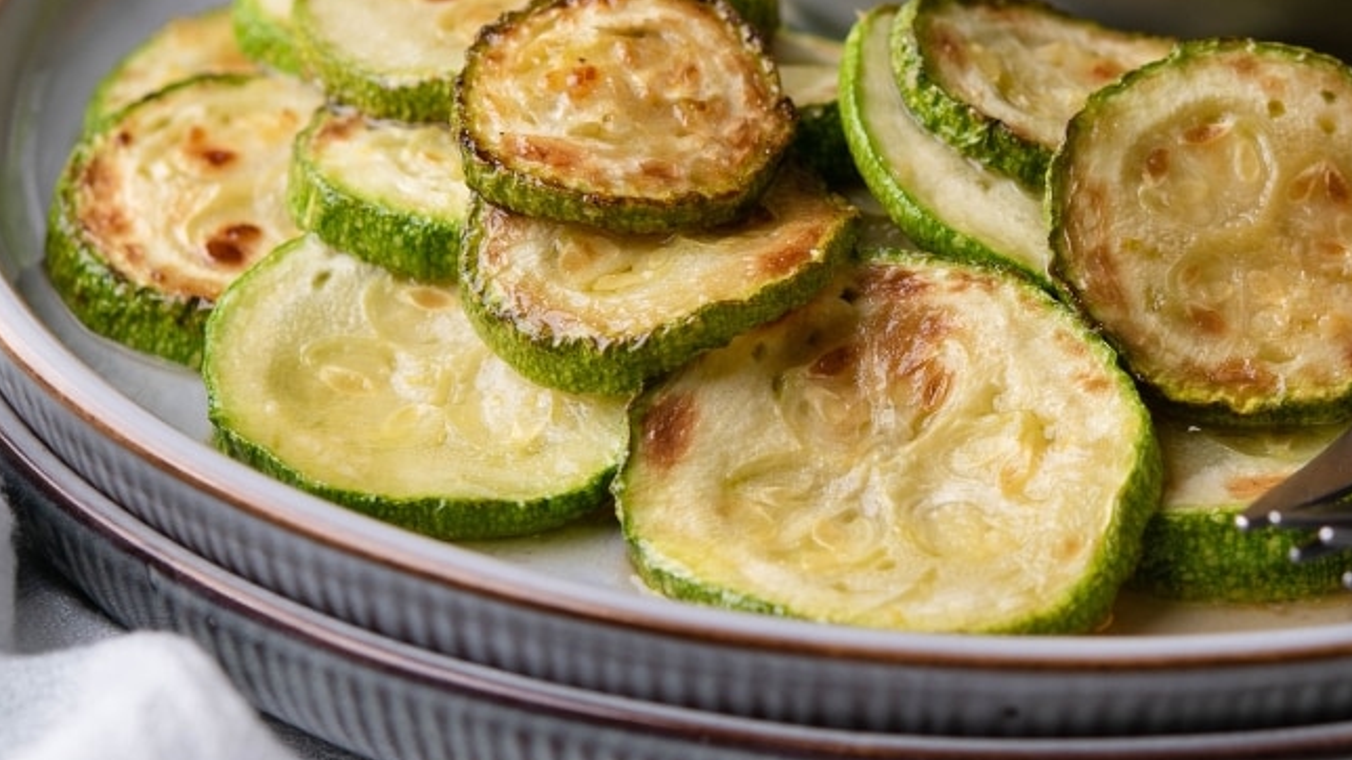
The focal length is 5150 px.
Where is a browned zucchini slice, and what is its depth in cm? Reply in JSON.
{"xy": [624, 108], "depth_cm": 55.4}
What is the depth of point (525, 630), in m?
0.508
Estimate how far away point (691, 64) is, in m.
0.563
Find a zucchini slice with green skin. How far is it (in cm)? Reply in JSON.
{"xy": [897, 456], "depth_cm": 53.3}
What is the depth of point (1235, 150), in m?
0.562
